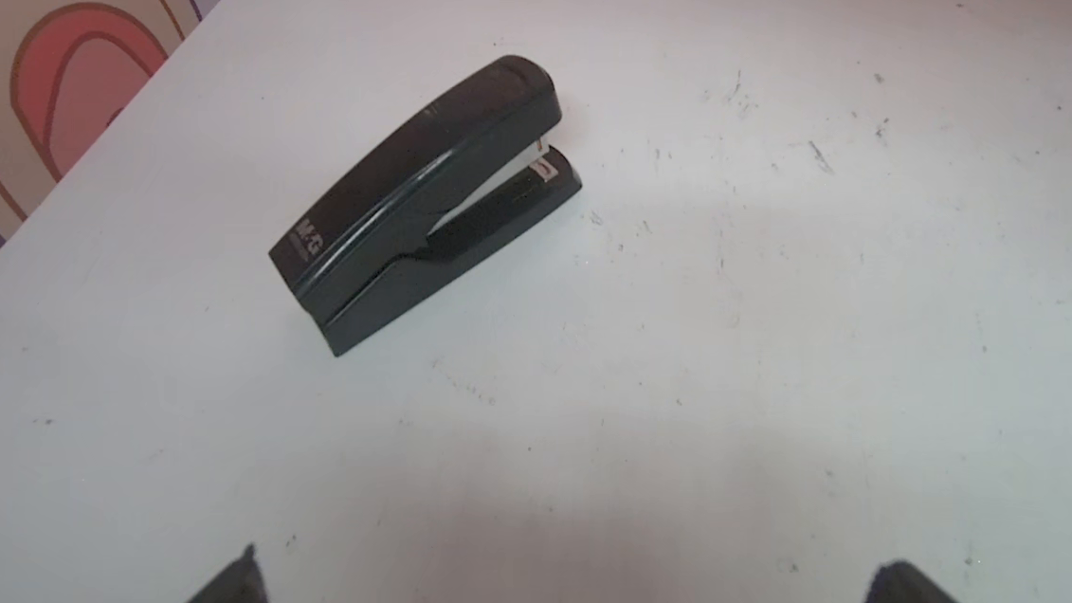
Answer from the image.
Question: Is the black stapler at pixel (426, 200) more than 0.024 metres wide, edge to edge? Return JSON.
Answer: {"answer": true}

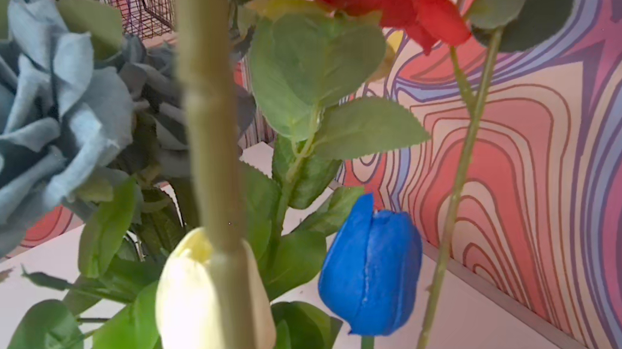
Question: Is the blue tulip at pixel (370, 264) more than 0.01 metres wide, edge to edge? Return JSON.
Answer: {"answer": true}

